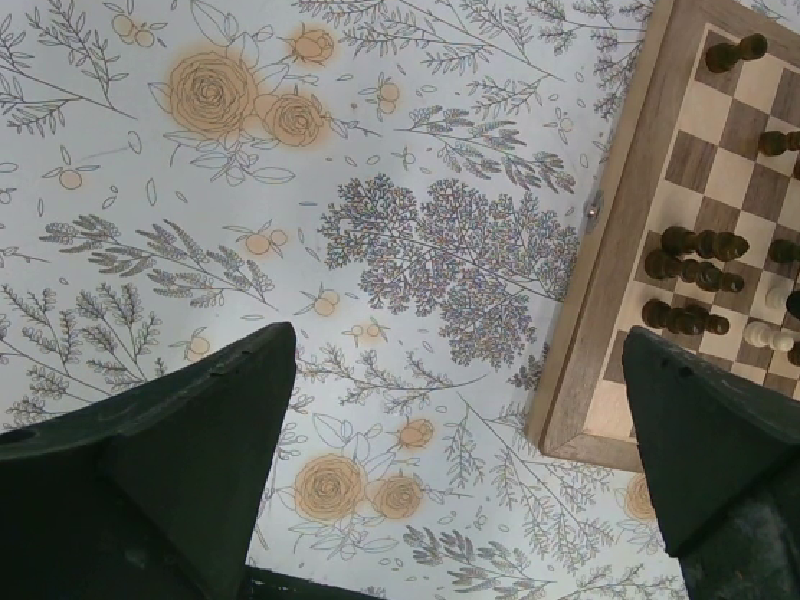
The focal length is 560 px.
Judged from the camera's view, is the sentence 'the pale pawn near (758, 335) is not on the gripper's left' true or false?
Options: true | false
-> true
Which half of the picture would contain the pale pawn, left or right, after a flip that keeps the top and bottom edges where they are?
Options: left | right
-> left
